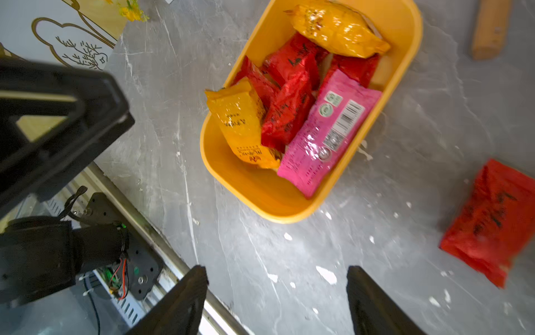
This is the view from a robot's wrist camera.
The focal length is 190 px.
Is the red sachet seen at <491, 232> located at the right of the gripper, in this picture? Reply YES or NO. YES
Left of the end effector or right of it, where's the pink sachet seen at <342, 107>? right
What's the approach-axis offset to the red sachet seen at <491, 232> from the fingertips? 66 millimetres
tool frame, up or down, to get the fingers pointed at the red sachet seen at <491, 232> down
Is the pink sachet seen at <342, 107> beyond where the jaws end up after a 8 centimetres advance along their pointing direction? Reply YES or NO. YES
